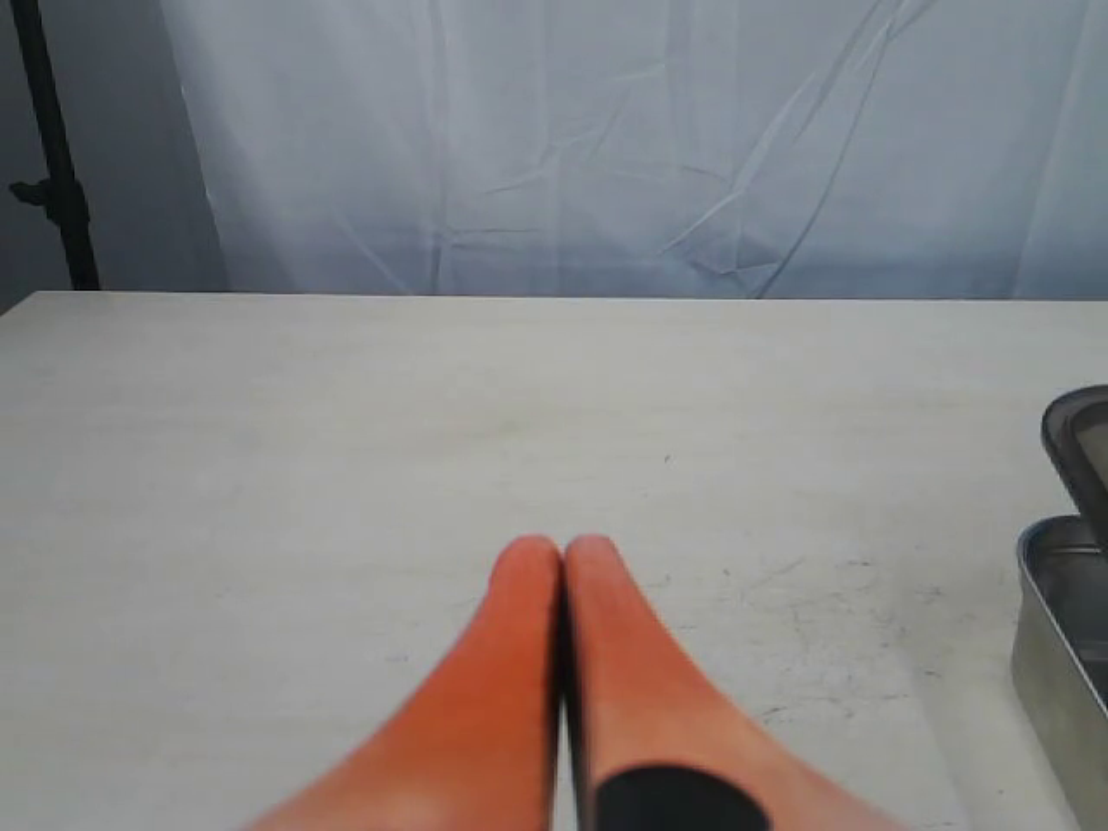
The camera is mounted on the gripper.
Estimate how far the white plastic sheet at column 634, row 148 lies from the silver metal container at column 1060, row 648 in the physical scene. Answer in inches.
19.9
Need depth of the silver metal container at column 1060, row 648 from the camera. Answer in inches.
11.5
